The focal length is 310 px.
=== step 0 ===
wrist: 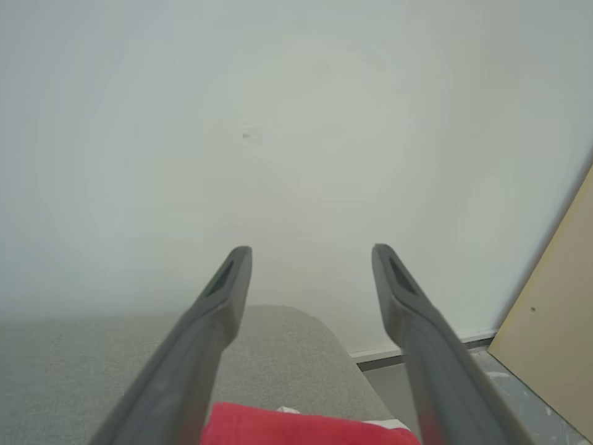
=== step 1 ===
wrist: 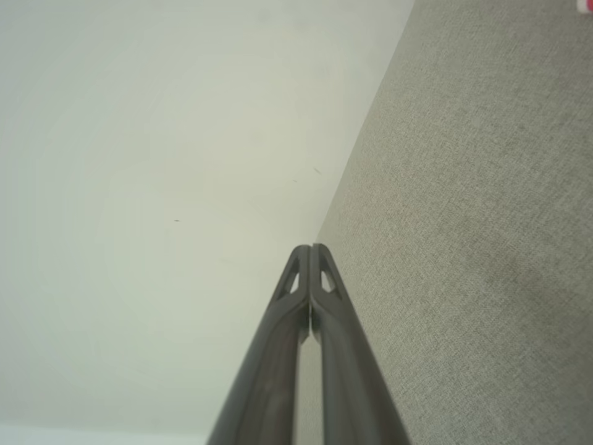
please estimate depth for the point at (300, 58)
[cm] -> 49.9 centimetres.
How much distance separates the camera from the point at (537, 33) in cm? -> 18.2 centimetres.
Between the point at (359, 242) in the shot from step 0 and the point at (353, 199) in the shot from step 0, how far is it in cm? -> 9.3 centimetres.
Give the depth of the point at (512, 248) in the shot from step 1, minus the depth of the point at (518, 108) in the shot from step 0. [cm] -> -44.6 centimetres.
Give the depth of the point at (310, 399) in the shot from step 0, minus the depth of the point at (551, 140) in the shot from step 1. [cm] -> 13.2 centimetres.
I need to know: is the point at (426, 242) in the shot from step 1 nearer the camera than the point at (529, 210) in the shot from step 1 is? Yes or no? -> No.
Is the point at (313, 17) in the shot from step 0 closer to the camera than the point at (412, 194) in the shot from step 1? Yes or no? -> No.
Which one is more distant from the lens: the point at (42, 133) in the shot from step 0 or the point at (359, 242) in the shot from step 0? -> The point at (359, 242) in the shot from step 0.
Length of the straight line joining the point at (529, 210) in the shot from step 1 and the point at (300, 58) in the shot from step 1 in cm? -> 44.7 centimetres.
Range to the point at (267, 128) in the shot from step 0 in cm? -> 47.2 centimetres.
